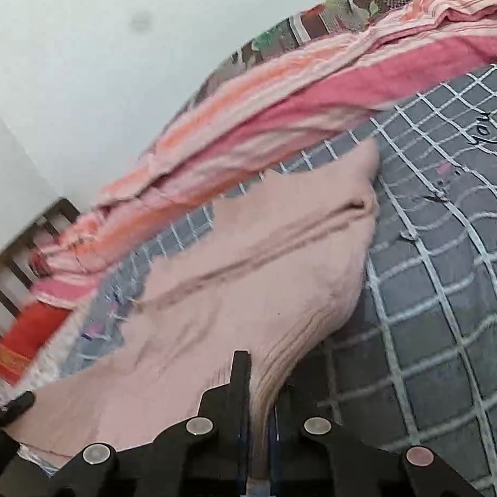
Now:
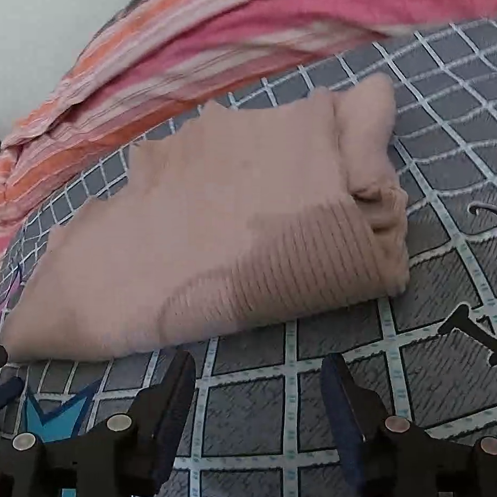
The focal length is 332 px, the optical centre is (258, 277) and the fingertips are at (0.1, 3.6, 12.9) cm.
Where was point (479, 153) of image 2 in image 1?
[424, 173]
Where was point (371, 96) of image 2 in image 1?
[365, 152]
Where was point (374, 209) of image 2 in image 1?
[358, 209]
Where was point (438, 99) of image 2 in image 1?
[408, 148]
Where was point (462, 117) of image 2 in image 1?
[421, 156]
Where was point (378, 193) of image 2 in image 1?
[361, 201]
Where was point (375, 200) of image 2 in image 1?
[360, 206]
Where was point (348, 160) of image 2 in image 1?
[347, 190]
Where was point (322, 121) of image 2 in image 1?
[339, 173]
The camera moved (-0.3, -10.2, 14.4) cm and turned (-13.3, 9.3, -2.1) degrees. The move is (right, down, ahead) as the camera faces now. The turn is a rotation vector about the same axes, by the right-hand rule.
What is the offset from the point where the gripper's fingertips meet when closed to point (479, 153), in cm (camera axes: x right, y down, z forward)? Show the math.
Same point in image 1: (424, 173)
Lens distortion: too large to triangulate
Depth ≈ 16.3 cm
Right of the camera ≈ 13.8 cm
Down from the camera ≈ -7.8 cm
Offset = (right, down, depth) − fingertips = (13.8, -7.8, 16.3) − (0.1, 3.6, 12.9) = (13.7, -11.4, 3.4) cm
Would closing now pinch that exact spot? no
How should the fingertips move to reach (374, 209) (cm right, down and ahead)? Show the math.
Same point in image 1: (358, 209)
Lens distortion: small
Without the rotation = (358, 209) rotated by (13.3, -9.3, 2.1) degrees = (311, 130)
Disparity in y = 130 − 209 = -79 px
Pixels from centre = 130 − 277 = -147 px
Depth = (focal length × move down − pixels from centre × move ahead) ÷ disparity = (332 × (-10.2) − (-147) × 14.4) ÷ (-79) = (-3386.4 − (-2116.8)) ÷ (-79) = -1269.6 ÷ (-79) = 16.1 cm
Right of the camera ≈ 6.0 cm
Down from the camera ≈ -3.5 cm
Offset = (right, down, depth) − fingertips = (6.0, -3.5, 16.1) − (0.1, 3.6, 12.9) = (5.9, -7.1, 3.2) cm
Would closing now pinch that exact spot? no
